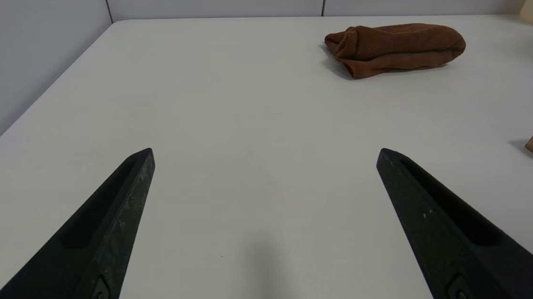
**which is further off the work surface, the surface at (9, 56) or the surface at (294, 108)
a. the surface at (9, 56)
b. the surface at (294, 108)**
a. the surface at (9, 56)

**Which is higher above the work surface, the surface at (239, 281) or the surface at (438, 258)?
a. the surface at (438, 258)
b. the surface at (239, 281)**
a. the surface at (438, 258)

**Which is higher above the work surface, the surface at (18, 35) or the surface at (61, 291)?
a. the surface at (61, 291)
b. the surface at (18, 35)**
a. the surface at (61, 291)

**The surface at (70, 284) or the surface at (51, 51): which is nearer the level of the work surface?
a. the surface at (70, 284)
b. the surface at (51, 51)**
b. the surface at (51, 51)

